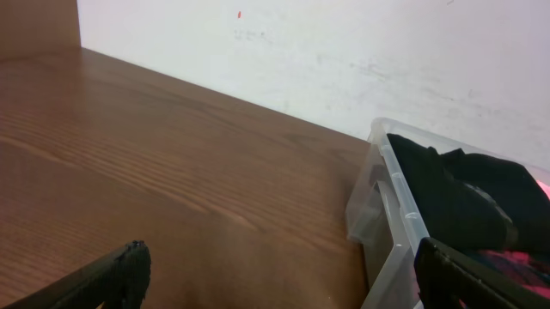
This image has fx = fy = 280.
Question: Is the dark garment seen at (482, 201) further left than the gripper is?
Answer: No

Question: How far in front of the tool tip does the dark garment seen at (482, 201) sit along the gripper's axis, ignoring sideways offset (centimeters)?
Answer: The dark garment seen at (482, 201): 14.0cm.

